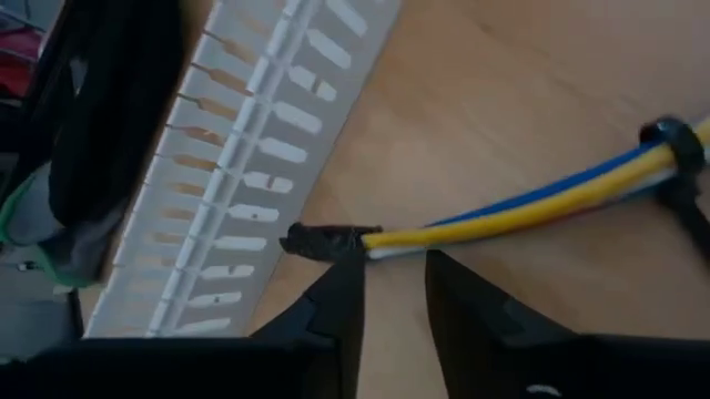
The real-world distance between the spot at 414,155 and the spot at 626,233 is approximately 2.7 inches.
The direct distance between the spot at 80,227 and the spot at 396,334 works out to 10.0 inches.
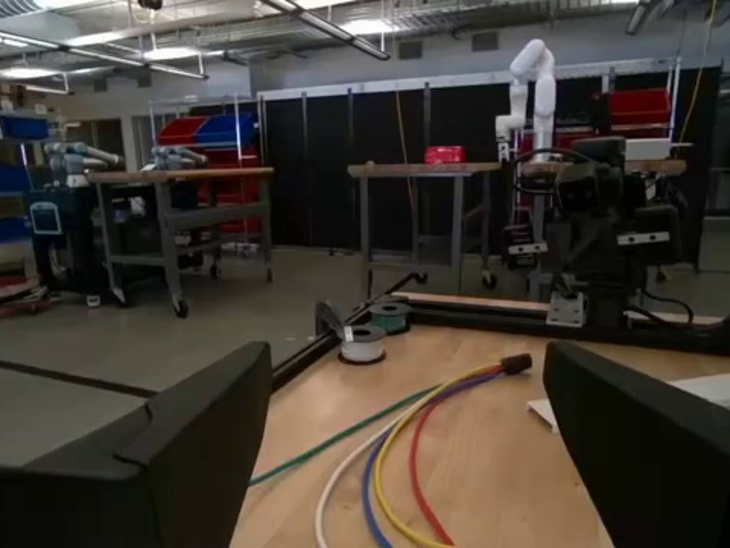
The real-world distance between the spot at 166,78 and the spot at 146,294 is approximately 117.2 inches.
The direct distance between the spot at 111,177 and the spot at 163,373 works out to 63.0 inches.
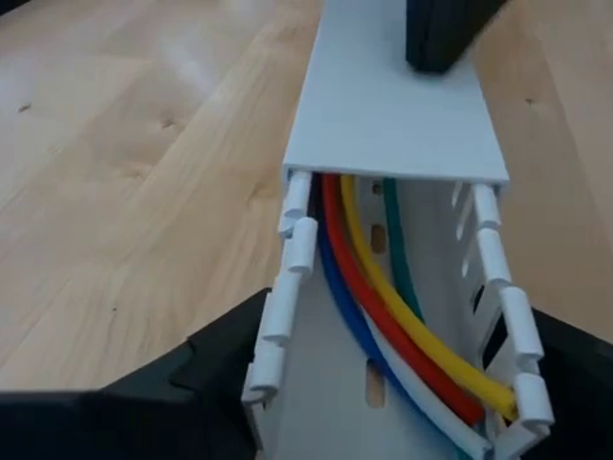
The real-world distance between the spot at 325,316 and the spot at 552,207 is approximately 3.8 inches.
The direct distance between the spot at 475,413 and the spot at 554,68 works out to 8.6 inches.
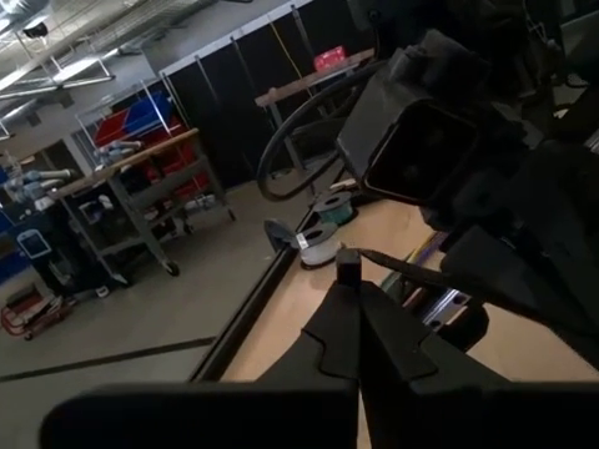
The real-world distance between the spot at 59,324 and the spot at 209,217 is approximately 68.5 inches.
The direct distance between the spot at 257,126 and the spot at 170,362 works out to 114.6 inches.
